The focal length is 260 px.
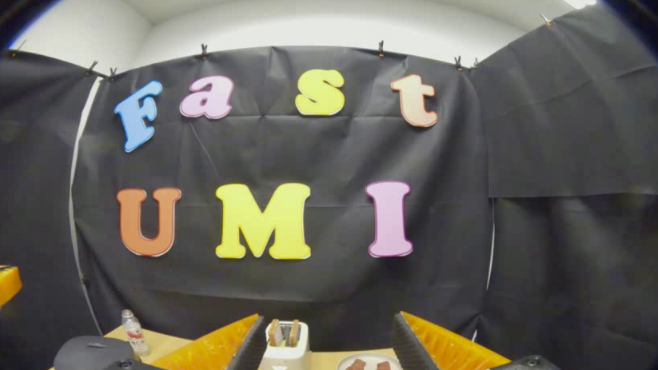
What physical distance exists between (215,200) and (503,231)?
1.181 meters

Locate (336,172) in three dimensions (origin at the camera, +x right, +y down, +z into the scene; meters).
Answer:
(0.028, -0.058, 1.015)

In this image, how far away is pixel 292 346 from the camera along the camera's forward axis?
55.8 cm

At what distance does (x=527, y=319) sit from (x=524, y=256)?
0.925 ft

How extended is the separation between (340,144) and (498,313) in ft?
3.458

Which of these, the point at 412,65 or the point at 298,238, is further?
the point at 412,65

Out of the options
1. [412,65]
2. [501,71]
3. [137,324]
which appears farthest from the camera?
[412,65]

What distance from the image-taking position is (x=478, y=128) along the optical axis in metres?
1.067

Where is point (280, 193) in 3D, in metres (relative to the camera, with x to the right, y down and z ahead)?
(-0.188, 0.036, 0.986)

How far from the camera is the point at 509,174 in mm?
877

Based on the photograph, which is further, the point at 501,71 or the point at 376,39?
the point at 376,39

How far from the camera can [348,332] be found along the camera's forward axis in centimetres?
86.0

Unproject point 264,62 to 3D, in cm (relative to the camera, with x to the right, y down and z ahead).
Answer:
(-30.1, -67.9, 108.5)

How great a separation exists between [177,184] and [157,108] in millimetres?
455

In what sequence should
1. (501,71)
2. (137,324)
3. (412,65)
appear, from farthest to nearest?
1. (412,65)
2. (501,71)
3. (137,324)

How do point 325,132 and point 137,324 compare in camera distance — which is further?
point 325,132

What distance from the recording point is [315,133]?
3.393 feet

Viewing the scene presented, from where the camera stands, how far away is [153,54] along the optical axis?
1038mm

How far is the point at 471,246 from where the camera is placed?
36.98 inches

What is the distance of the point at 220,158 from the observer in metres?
0.978

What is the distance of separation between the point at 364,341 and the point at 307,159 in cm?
87.2

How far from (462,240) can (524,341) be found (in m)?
0.568

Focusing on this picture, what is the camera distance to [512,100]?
2.780 feet
